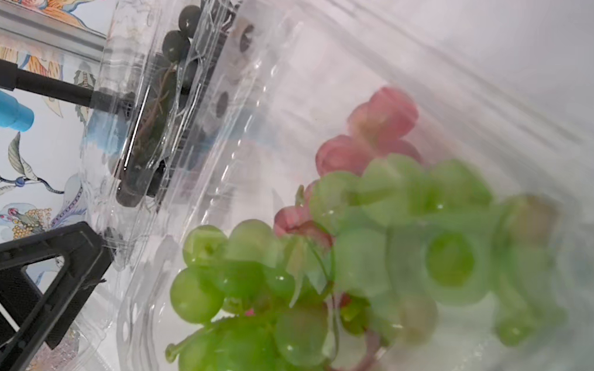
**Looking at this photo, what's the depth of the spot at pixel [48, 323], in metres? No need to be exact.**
It's about 0.14 metres away.

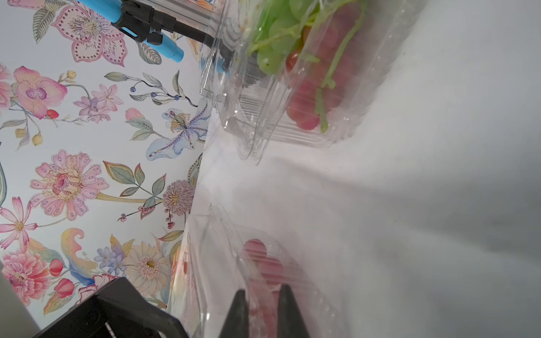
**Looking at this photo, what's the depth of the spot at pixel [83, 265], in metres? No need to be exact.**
It's about 0.58 metres away.

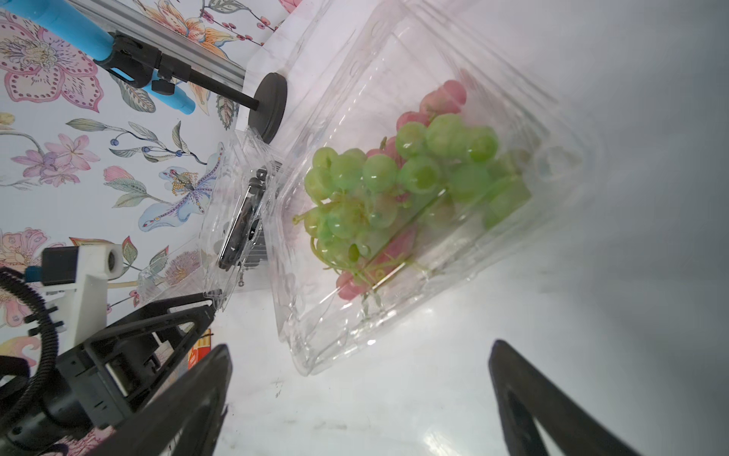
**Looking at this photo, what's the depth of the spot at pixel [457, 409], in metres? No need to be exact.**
It's about 0.14 metres away.

